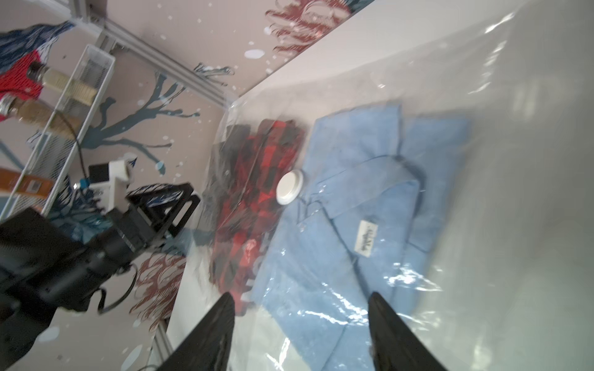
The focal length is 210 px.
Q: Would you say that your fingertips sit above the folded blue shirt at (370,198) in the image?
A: No
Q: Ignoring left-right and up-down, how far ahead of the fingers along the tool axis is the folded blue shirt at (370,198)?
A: 0.133 meters
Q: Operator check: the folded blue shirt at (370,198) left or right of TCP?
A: Right
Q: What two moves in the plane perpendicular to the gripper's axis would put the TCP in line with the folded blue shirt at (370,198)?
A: 0.079 meters right, then 0.026 meters down
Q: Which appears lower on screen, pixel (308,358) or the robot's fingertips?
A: Pixel (308,358)
